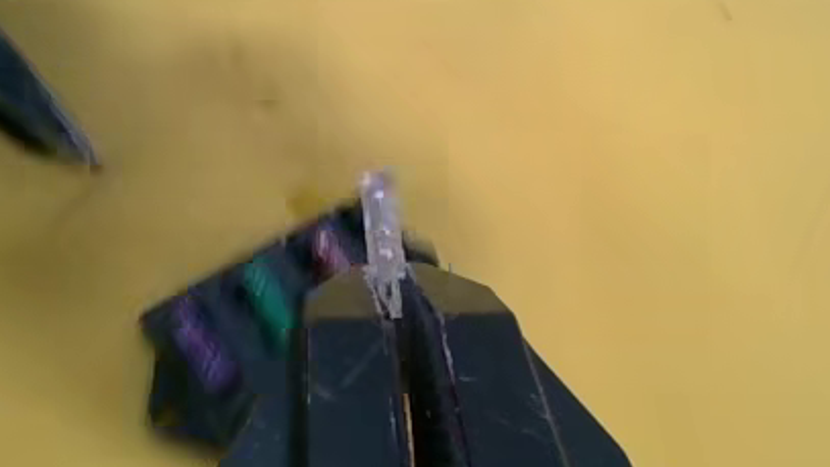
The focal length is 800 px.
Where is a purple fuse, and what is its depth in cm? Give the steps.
Pixel: (202, 351)
Endpoints: (173, 309), (229, 389)
Apparent size = √((229 - 173)² + (389 - 309)²) = 98 px
Physical size ≈ 2.2 cm
Distance from the camera = focal length × physical size / apparent size = 800 × 2.2 / 98 = 18.0 cm
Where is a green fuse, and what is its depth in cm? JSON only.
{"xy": [266, 296], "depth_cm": 17.7}
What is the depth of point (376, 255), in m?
0.103
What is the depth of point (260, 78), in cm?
23.9
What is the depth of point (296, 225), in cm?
21.8
